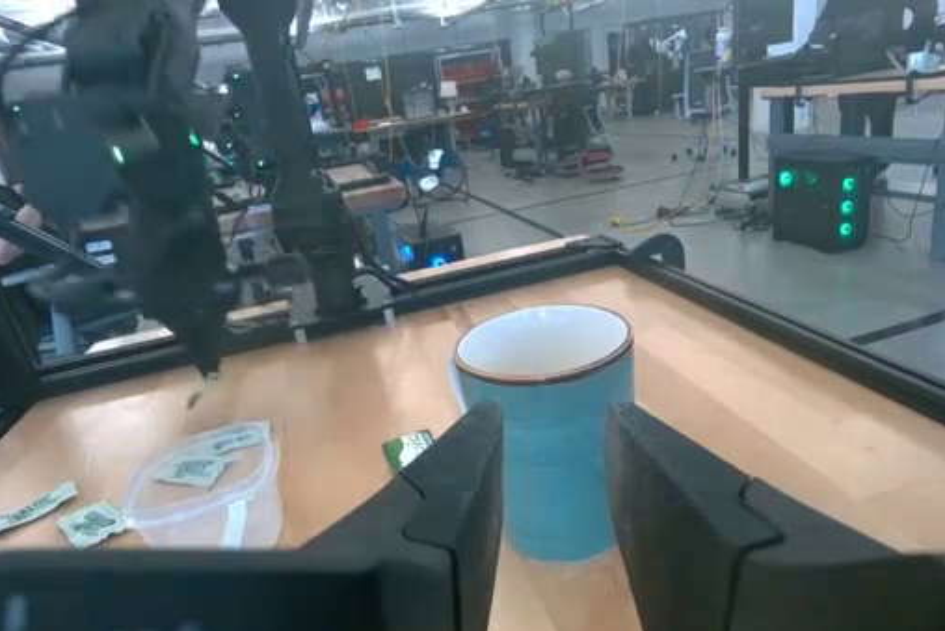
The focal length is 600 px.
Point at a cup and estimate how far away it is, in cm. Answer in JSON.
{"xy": [544, 360], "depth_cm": 29.4}
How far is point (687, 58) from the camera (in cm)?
459.3
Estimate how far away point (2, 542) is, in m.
0.418
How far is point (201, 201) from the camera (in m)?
0.444
